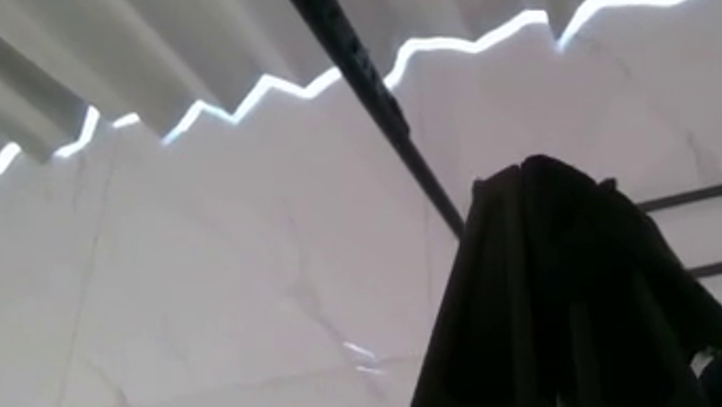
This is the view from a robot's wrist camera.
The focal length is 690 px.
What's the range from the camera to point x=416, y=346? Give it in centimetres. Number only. 120.5
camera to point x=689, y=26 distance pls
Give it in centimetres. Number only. 129.9
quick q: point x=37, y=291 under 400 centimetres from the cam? yes
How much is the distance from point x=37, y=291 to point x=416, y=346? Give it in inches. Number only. 35.4
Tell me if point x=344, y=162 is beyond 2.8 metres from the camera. no
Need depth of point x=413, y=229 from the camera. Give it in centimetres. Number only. 133.1
